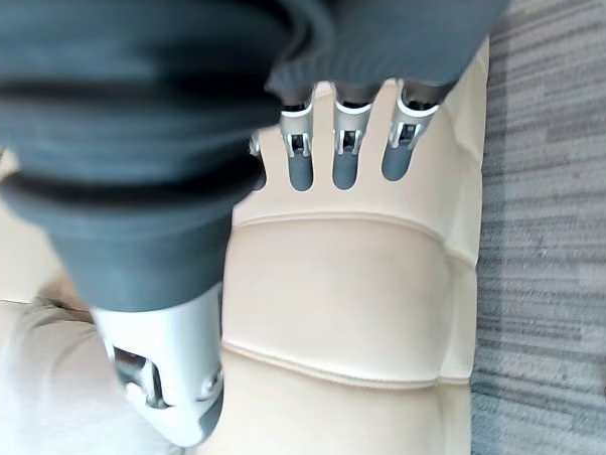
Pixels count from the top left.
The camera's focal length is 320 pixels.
**Estimate, in the real 3D scene, the distance from the point at x=327, y=231 to the point at x=257, y=183. I need it in cm. Just the number.**
34.6

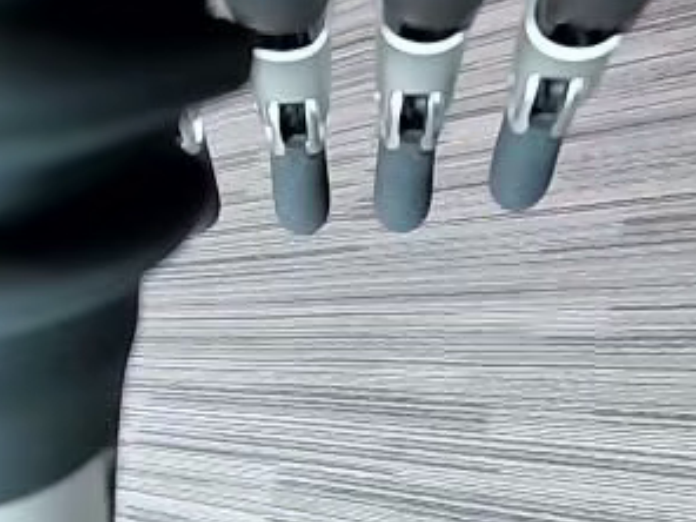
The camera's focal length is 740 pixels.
**Estimate, in the real 3D scene, the distance from the point at x=302, y=262 to the point at x=121, y=337. I need it in cm. Just the number.**
89.9

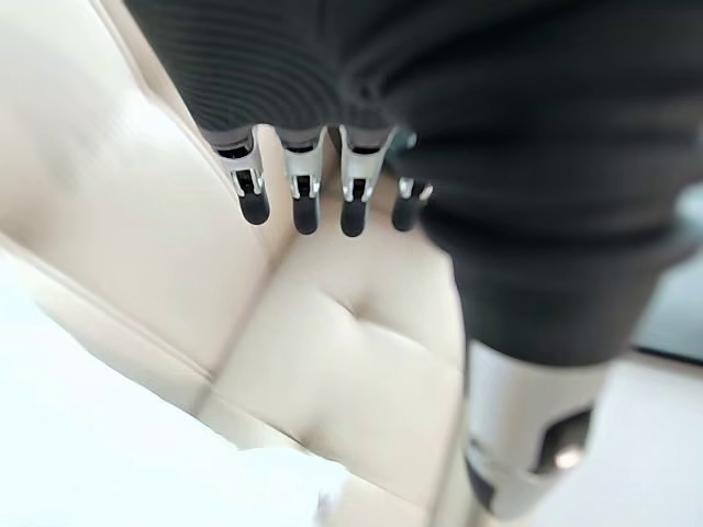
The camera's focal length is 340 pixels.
**Estimate, in the real 3D scene, the distance from the point at x=283, y=74 to the point at x=584, y=406. I need it in cm. Just the number.**
8.3

